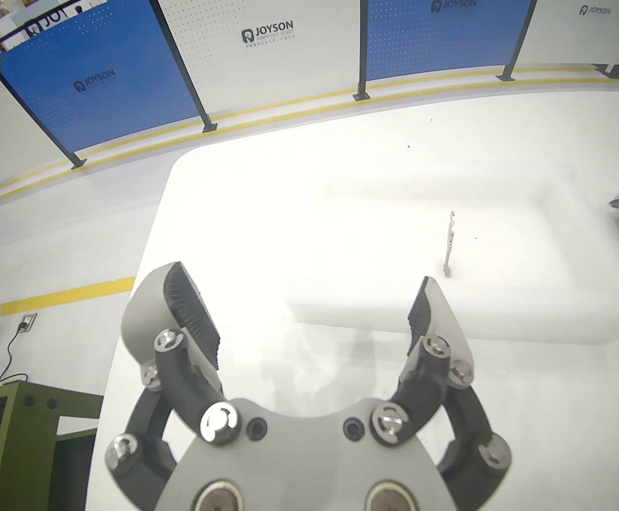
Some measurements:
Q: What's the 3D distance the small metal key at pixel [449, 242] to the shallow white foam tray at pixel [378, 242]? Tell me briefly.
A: 6.0 cm
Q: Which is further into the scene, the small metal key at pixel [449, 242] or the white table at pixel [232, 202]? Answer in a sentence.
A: The white table sits farther back.
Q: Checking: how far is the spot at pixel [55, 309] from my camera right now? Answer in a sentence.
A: That's 133.1 cm.
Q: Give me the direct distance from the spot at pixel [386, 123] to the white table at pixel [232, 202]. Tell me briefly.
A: Estimated: 26.8 cm.
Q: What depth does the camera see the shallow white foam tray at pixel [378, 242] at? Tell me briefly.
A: Looks like 21.1 cm.
